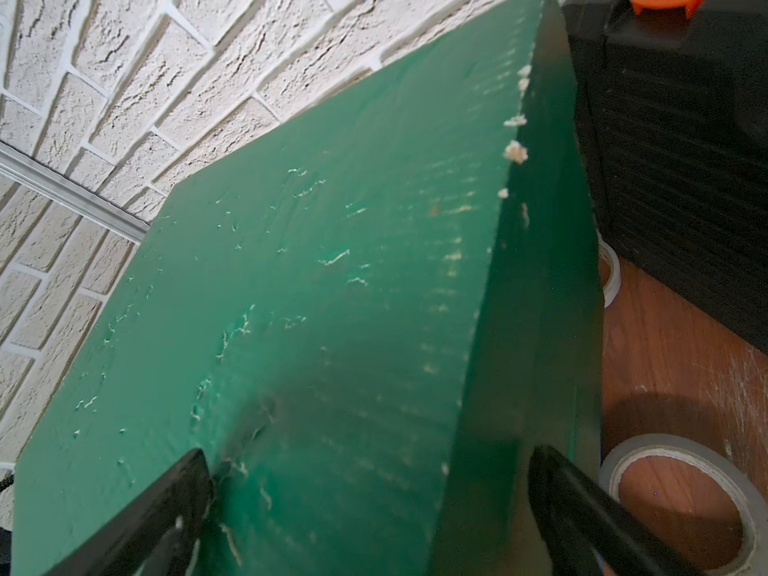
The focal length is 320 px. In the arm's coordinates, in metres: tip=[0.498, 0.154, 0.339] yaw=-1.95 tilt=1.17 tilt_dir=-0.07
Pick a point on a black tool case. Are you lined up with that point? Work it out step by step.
Black tool case: at (713, 99)
Where the gripper would land if it went straight down: (377, 468)
Gap right in the picture: about 0.147 m
Gap up in the picture: about 0.146 m
Picture right, in the arm's axes = (cos(yaw), sin(yaw)) = (cos(-1.95), sin(-1.95)) = (-0.370, -0.929)
Picture up, in the arm's axes = (-sin(yaw), cos(yaw)) = (0.929, -0.370)
Move = gap right * picture right + gap up * picture up = 0.147 * (-0.370, -0.929) + 0.146 * (0.929, -0.370) = (0.081, -0.191) m
New position = tip + move = (0.498, 0.154) + (0.081, -0.191) = (0.579, -0.037) m
Length of the move = sqrt(0.081^2 + (-0.191)^2) = 0.207 m
Lined up (within 0.02 m)? 0.207 >= 0.02, so no
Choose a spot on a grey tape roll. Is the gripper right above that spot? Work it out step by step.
Grey tape roll: at (674, 449)
Where the gripper would land if it went straight down: (377, 468)
Gap right in the picture: about 0.090 m
Gap up in the picture: about 0.035 m
Picture right, in the arm's axes = (cos(yaw), sin(yaw)) = (cos(-1.95), sin(-1.95)) = (-0.370, -0.929)
Picture up, in the arm's axes = (-sin(yaw), cos(yaw)) = (0.929, -0.370)
Move = gap right * picture right + gap up * picture up = 0.090 * (-0.370, -0.929) + 0.035 * (0.929, -0.370) = (-0.001, -0.097) m
New position = tip + move = (0.498, 0.154) + (-0.001, -0.097) = (0.497, 0.057) m
Length of the move = sqrt((-0.001)^2 + (-0.097)^2) = 0.097 m
Lined up (within 0.02 m)? 0.097 >= 0.02, so no
